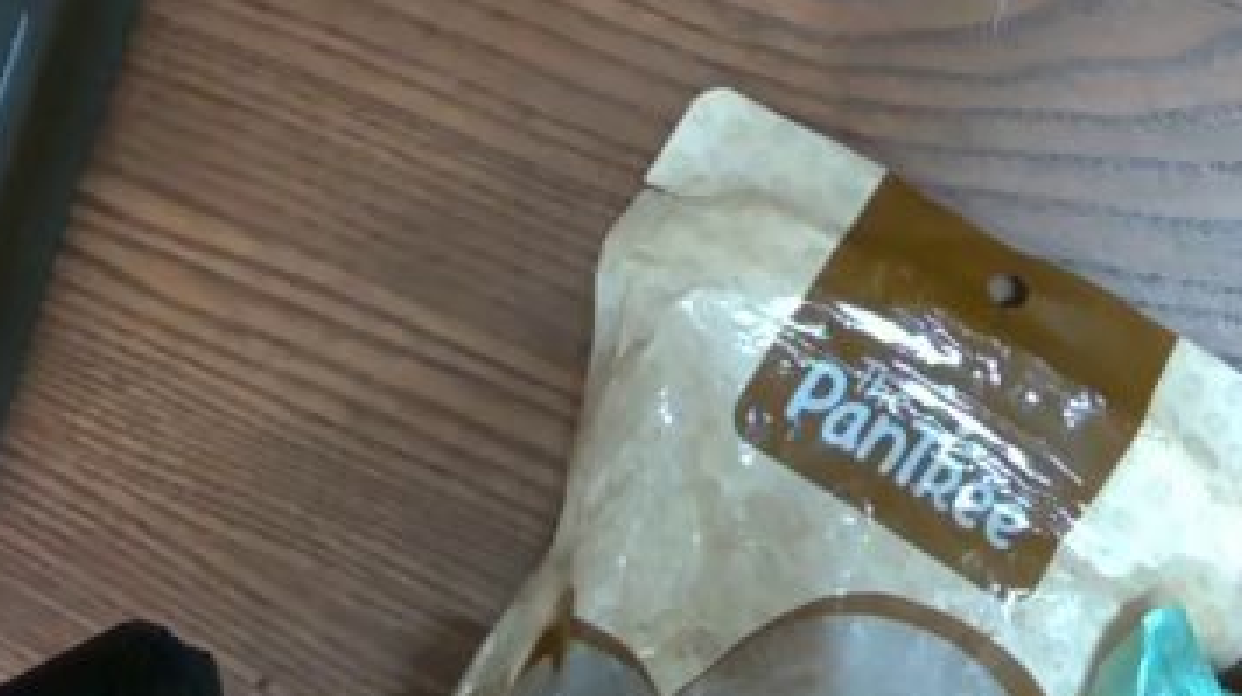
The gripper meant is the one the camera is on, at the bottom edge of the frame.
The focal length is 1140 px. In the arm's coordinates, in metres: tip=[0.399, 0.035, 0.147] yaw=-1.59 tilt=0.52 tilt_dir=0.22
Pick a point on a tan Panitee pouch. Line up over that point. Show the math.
Tan Panitee pouch: at (921, 463)
Going straight down, the gripper lands at: (823, 491)
Error right in the image ≈ 0.019 m
Error up in the image ≈ 0.005 m
Image right, in the arm's axes = (cos(yaw), sin(yaw)) = (cos(-1.59), sin(-1.59)) = (-0.019, -1.000)
Image up, in the arm's axes = (-sin(yaw), cos(yaw)) = (1.000, -0.019)
Move = error right · image right + error up · image up = 0.019 · (-0.019, -1.000) + 0.005 · (1.000, -0.019) = (0.005, -0.019) m
Target = tip + move = (0.399, 0.035) + (0.005, -0.019) = (0.404, 0.016) m
Length of the move = √(0.005² + (-0.019)²) = 0.01965 m
Lined up before moving (within 0.02 m)? 0.01965 < 0.02, so yes
